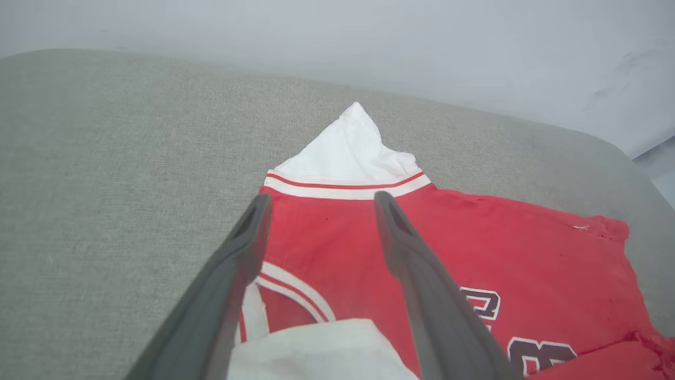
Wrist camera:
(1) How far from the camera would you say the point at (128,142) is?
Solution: approximately 0.238 meters
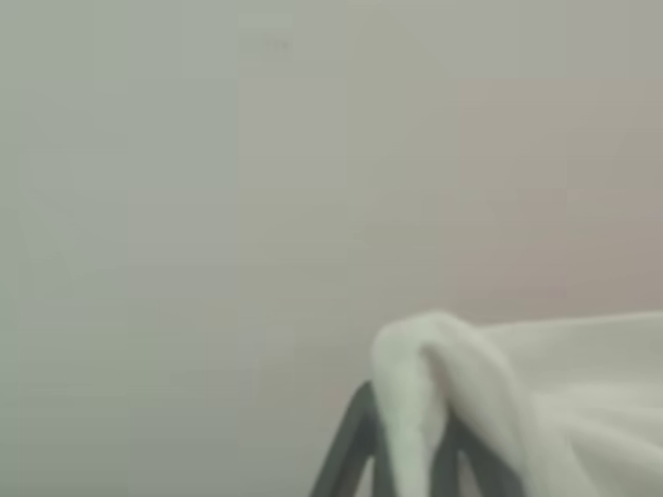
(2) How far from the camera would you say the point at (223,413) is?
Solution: approximately 0.422 meters
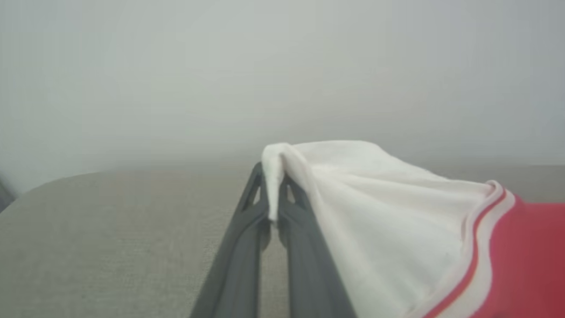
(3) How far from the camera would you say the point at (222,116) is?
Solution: approximately 0.536 meters
